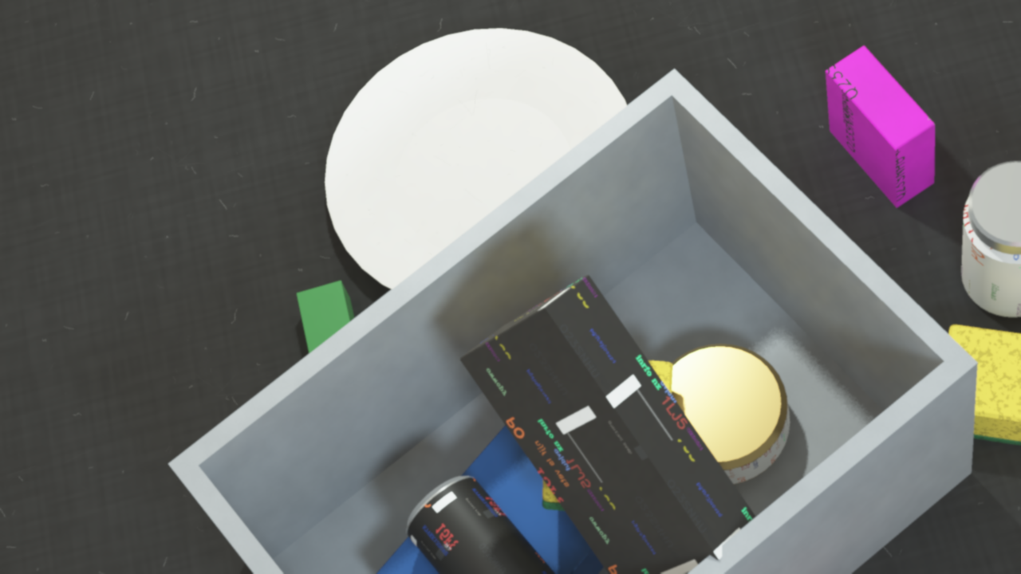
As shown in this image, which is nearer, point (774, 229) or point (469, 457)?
point (774, 229)

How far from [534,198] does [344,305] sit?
20.6 cm

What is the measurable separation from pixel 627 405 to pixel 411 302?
0.548ft

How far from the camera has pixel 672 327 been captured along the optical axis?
1460mm

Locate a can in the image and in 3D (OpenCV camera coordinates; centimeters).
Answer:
[734,406], at (13.8, 7.4, 139.1)

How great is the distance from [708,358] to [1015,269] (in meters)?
0.195

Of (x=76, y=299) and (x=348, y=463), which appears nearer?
(x=348, y=463)

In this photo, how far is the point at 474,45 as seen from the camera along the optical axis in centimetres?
156.1

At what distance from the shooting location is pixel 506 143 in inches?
60.58

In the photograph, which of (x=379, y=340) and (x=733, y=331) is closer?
(x=379, y=340)

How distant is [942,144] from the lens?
1.489 meters

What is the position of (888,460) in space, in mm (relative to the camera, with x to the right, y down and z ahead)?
(211, 97, 1257)

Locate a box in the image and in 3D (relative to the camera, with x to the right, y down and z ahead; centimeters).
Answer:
(608, 435), at (5.3, 8.1, 122.2)

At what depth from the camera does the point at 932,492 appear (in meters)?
1.363

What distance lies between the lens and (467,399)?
4.775 feet

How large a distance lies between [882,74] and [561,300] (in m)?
0.331

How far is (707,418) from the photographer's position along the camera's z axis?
139.1cm

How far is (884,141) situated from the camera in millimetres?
1414

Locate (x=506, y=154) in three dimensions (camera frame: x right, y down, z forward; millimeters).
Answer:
(-3, -91, 1535)
